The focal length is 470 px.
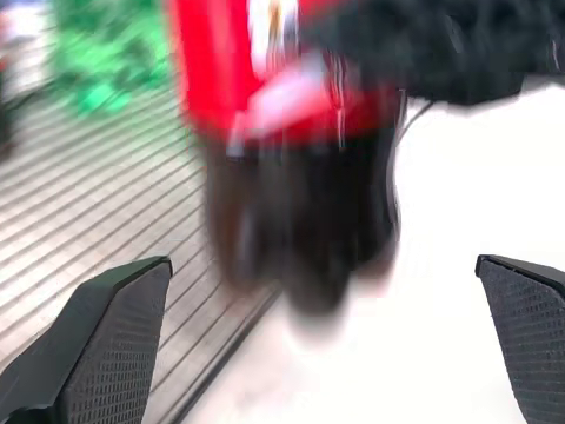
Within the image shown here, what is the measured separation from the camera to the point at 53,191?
0.298 metres

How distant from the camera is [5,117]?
0.936ft

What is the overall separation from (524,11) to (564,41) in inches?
0.65

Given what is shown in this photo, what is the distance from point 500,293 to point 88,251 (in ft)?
0.761

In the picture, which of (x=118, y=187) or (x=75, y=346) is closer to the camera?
(x=75, y=346)

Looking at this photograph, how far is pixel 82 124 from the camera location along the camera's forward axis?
36.0 centimetres

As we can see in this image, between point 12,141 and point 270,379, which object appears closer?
point 270,379

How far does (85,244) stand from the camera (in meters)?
0.270

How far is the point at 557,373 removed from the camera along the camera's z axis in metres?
0.075

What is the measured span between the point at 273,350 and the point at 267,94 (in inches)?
6.71

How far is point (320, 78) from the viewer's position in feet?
0.321

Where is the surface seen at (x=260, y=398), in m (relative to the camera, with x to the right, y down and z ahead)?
(-0.010, 0.089, 0.220)

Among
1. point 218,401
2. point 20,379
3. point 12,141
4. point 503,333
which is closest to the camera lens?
point 20,379

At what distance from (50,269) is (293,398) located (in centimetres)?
14.8

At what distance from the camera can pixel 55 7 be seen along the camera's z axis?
0.313m

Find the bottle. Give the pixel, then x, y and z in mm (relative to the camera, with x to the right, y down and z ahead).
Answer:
[294,116], at (3, -21, 104)

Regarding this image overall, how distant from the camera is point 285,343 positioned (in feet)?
0.810

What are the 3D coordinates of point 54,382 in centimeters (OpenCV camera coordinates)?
(-2.9, 2.2, 5.9)
